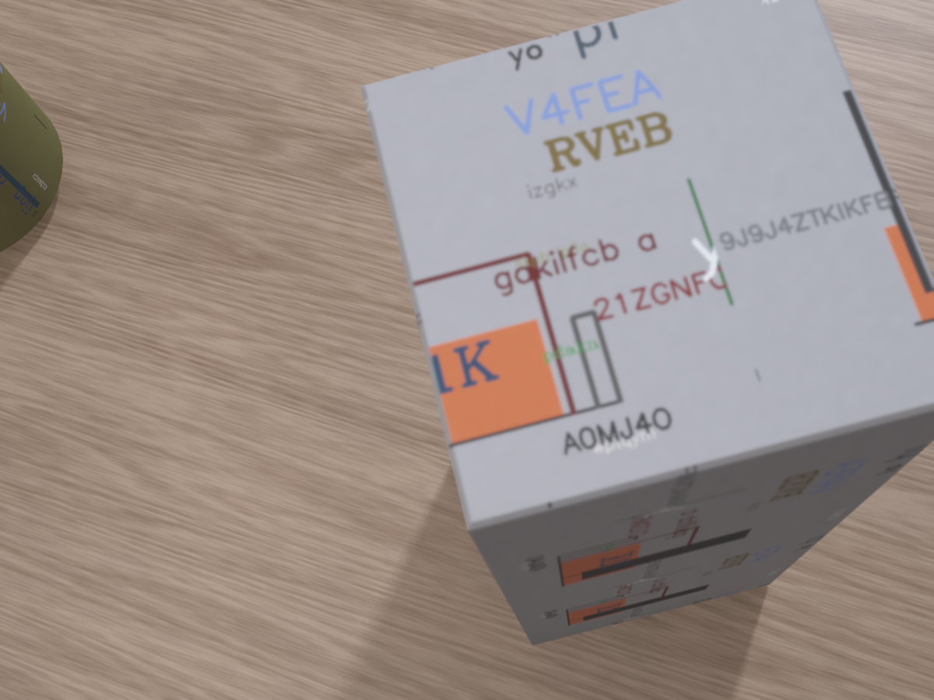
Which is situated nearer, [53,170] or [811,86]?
[811,86]

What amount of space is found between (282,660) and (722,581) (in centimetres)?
12.9

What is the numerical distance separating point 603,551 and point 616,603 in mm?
85

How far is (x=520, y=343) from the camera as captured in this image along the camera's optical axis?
156mm

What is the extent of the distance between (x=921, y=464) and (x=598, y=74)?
0.210 m

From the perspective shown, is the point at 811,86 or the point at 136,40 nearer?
the point at 811,86

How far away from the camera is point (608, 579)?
0.229 metres

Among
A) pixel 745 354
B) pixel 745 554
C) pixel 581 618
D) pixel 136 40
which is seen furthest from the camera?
pixel 136 40

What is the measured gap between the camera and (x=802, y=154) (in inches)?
6.35

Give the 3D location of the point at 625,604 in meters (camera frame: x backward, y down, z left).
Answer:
(-0.281, 0.062, -0.039)

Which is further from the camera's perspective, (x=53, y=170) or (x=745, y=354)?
(x=53, y=170)

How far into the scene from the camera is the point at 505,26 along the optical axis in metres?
0.392

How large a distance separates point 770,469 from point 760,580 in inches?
6.16

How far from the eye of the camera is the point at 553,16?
1.283 feet

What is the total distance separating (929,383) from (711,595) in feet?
0.571

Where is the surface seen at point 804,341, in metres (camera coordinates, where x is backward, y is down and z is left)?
(-0.152, -0.001, -0.045)

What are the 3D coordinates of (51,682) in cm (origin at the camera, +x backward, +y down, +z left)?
(-33.5, 9.7, 12.1)

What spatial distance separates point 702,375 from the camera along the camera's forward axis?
0.152 m

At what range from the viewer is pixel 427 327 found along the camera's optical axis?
0.520 ft

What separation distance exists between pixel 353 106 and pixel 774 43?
9.38 inches

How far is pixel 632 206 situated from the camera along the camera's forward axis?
0.529 feet

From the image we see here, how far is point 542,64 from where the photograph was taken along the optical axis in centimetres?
17.0

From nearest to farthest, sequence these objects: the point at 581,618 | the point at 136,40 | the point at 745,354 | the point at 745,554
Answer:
the point at 745,354
the point at 745,554
the point at 581,618
the point at 136,40
